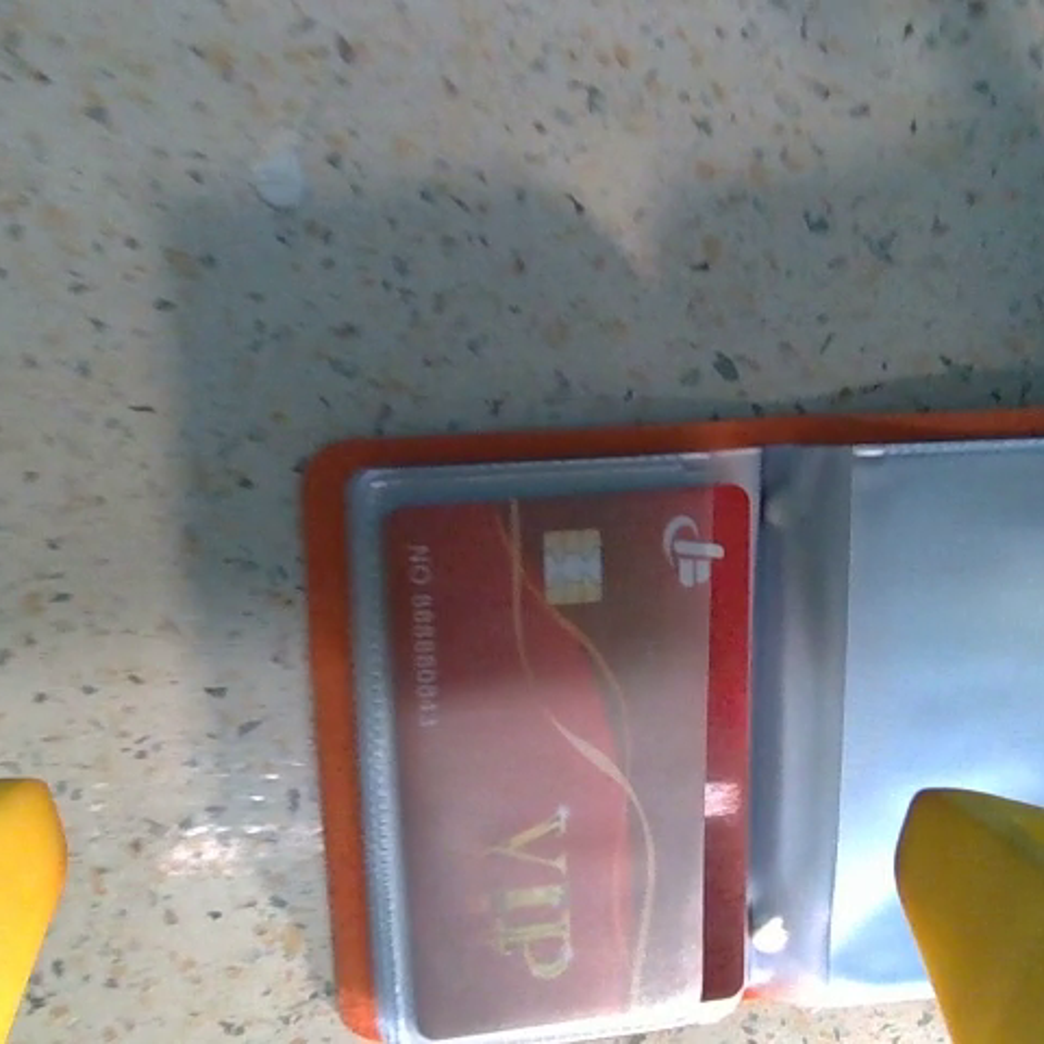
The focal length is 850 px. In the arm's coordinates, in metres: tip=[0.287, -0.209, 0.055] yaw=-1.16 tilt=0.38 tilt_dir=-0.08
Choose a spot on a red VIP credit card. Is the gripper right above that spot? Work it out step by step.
Red VIP credit card: at (566, 762)
Spot straight below the gripper: (438, 724)
Error right in the image ~ 0.019 m
Error up in the image ~ -0.006 m
Image right, in the arm's axes = (cos(yaw), sin(yaw)) = (cos(-1.16), sin(-1.16)) = (0.399, -0.917)
Image up, in the arm's axes = (-sin(yaw), cos(yaw)) = (0.917, 0.399)
Move = error right * image right + error up * image up = 0.019 * (0.399, -0.917) + (-0.006) * (0.917, 0.399) = (0.002, -0.020) m
Target = tip + move = (0.287, -0.209) + (0.002, -0.020) = (0.289, -0.229) m
Length of the move = sqrt(0.002**2 + (-0.020)**2) = 0.02010 m
Lined up (within 0.02 m)? 0.02010 >= 0.02, so no
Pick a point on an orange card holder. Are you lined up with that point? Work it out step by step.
Orange card holder: at (329, 718)
Spot straight below the gripper: (438, 724)
Error right in the image ~ -0.016 m
Error up in the image ~ -0.002 m
Image right, in the arm's axes = (cos(yaw), sin(yaw)) = (cos(-1.16), sin(-1.16)) = (0.399, -0.917)
Image up, in the arm's axes = (-sin(yaw), cos(yaw)) = (0.917, 0.399)
Move = error right * image right + error up * image up = -0.016 * (0.399, -0.917) + (-0.002) * (0.917, 0.399) = (-0.008, 0.014) m
Target = tip + move = (0.287, -0.209) + (-0.008, 0.014) = (0.279, -0.195) m
Length of the move = sqrt((-0.008)**2 + 0.014**2) = 0.016 m
Lined up (within 0.02 m)? 0.016 < 0.02, so yes
